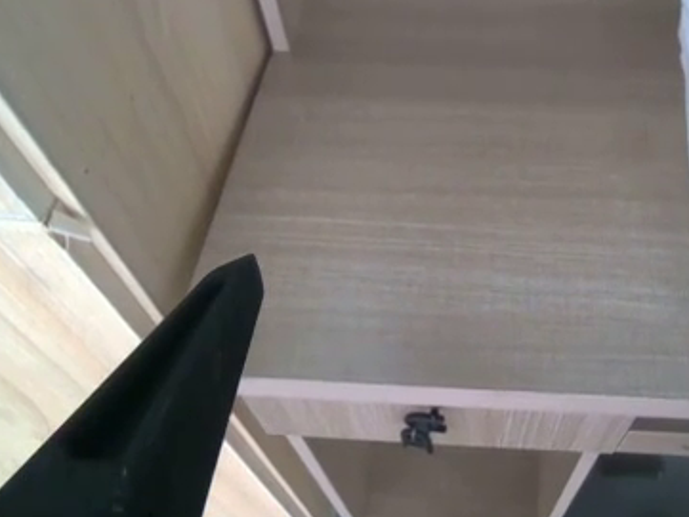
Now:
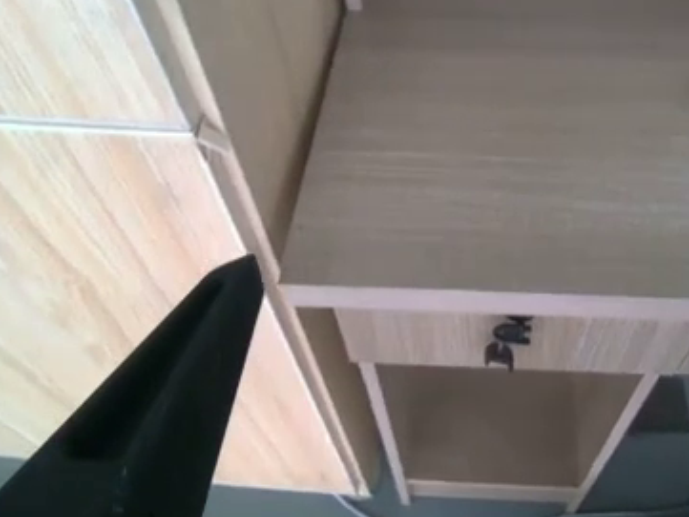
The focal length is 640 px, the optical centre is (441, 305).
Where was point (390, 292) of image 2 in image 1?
[284, 383]
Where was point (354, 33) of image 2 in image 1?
[277, 77]
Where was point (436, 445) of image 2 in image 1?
[391, 491]
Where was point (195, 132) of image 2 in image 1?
[45, 221]
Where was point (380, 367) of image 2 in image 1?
[307, 438]
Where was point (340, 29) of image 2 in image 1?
[263, 72]
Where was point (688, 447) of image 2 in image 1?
[659, 487]
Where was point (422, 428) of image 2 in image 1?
[379, 470]
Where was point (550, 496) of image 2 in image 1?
out of view
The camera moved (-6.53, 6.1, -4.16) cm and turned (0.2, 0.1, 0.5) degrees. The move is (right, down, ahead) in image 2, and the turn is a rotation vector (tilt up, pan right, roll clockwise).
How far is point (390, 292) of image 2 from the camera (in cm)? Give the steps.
Same point in image 1: (284, 383)
Lens distortion: small
Corrected for the turn = (284, 383) rotated by (-0.2, -0.1, -0.5) degrees = (283, 387)
Shift in x = 283 - 390 = -107 px
Pixels from centre = 283 - 441 = -158 px
Depth = (focal length * move right - pixels from centre * move ahead) / shift = (640 * (-6.53) - (-158) * (-4.16)) / (-107) = (-4179.2 - 657.28) / (-107) = -4836.48 / (-107) = 45.2 cm
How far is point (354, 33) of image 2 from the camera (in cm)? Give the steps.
Same point in image 1: (277, 77)
Lens distortion: small
Corrected for the turn = (277, 77) rotated by (-0.2, -0.1, -0.5) degrees = (274, 81)
Shift in x = 274 - 354 = -80 px
Pixels from centre = 274 - 441 = -167 px
Depth = (focal length * move right - pixels from centre * move ahead) / shift = (640 * (-6.53) - (-167) * (-4.16)) / (-80) = (-4179.2 - 694.72) / (-80) = -4873.92 / (-80) = 60.9 cm
